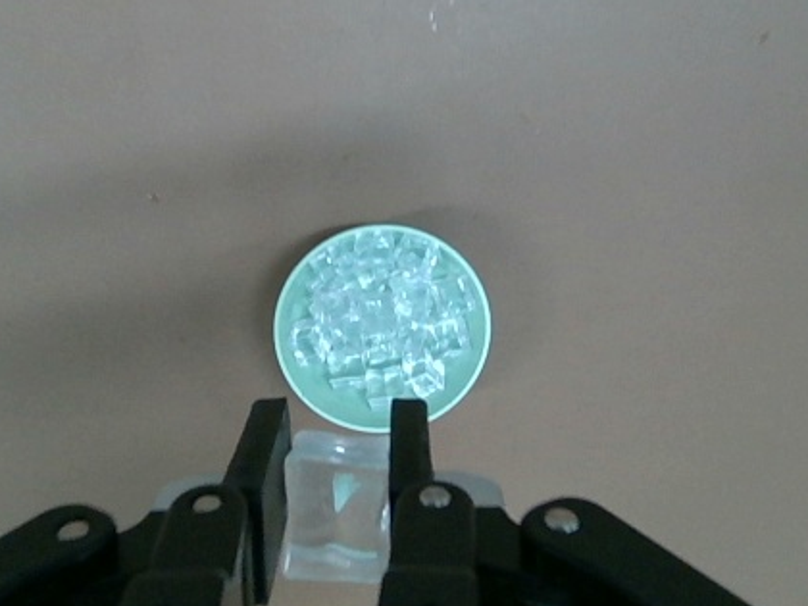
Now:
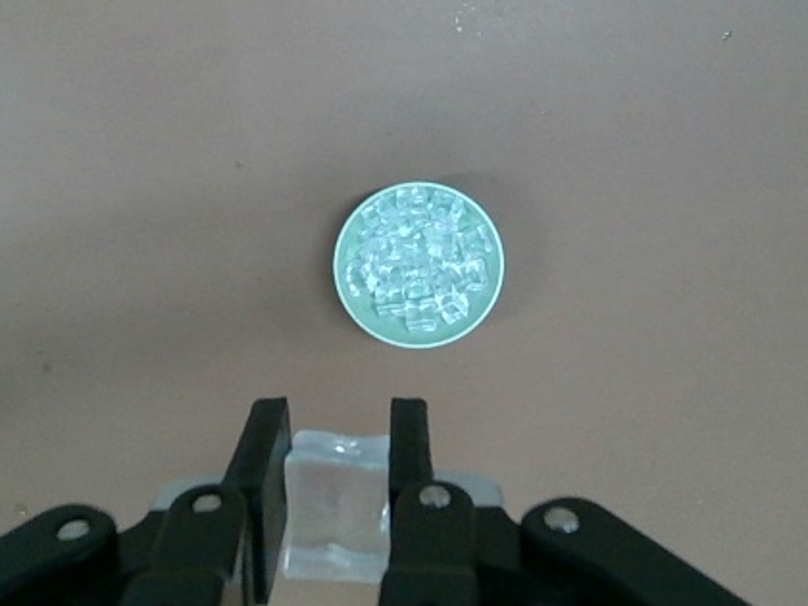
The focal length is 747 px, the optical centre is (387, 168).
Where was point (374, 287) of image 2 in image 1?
[326, 354]
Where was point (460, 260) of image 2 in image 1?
[435, 319]
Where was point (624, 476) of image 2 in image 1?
hidden
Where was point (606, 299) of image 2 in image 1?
[612, 358]
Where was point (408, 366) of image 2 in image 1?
hidden
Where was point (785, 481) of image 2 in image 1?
out of view
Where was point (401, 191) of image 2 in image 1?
[360, 234]
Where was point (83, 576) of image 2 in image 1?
on the gripper
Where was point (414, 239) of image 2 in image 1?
[377, 293]
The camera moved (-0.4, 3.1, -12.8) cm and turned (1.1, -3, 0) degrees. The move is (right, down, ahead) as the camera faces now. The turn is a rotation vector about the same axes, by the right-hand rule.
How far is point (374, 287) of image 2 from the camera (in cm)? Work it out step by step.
Match in image 1: (326, 354)
Lens distortion: small
With the camera's turn undone = (326, 354) rotated by (-1.1, 3, 0) degrees = (365, 369)
Parallax in y = 369 - 287 = 82 px
Pixels from centre = 369 - 168 = 201 px
Depth = (focal length · move down - pixels from centre · move ahead) / parallax = (747 · 3.1 - 201 · (-12.8)) / 82 = (2315.7 - (-2572.8)) / 82 = 4888.5 / 82 = 59.6 cm
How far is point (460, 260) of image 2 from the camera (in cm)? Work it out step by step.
Match in image 1: (435, 319)
Lens distortion: small
With the camera's turn undone = (435, 319) rotated by (-1.1, 3, 0) degrees = (475, 335)
Parallax in y = 335 - 260 = 75 px
Pixels from centre = 335 - 168 = 167 px
Depth = (focal length · move down - pixels from centre · move ahead) / parallax = (747 · 3.1 - 167 · (-12.8)) / 75 = (2315.7 - (-2137.6)) / 75 = 4453.3 / 75 = 59.4 cm
